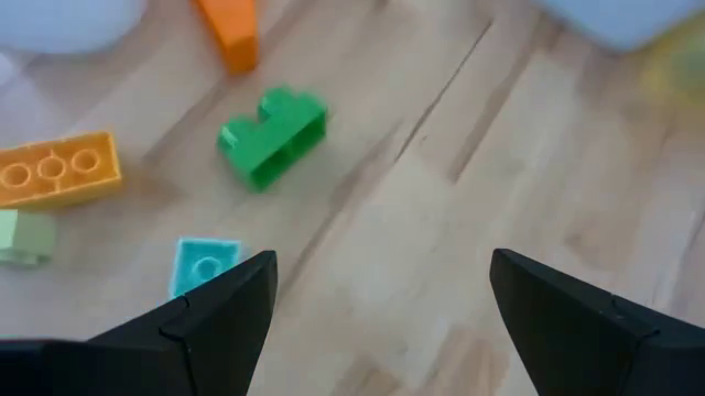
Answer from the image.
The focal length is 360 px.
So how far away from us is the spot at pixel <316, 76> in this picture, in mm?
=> 258 millimetres
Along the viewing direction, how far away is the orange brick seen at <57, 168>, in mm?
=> 193 millimetres
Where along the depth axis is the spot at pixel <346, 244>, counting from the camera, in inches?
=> 9.0 inches
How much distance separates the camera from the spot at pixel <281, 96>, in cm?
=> 22.0 centimetres
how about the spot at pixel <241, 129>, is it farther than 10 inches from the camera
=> no
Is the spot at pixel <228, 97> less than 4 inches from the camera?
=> no
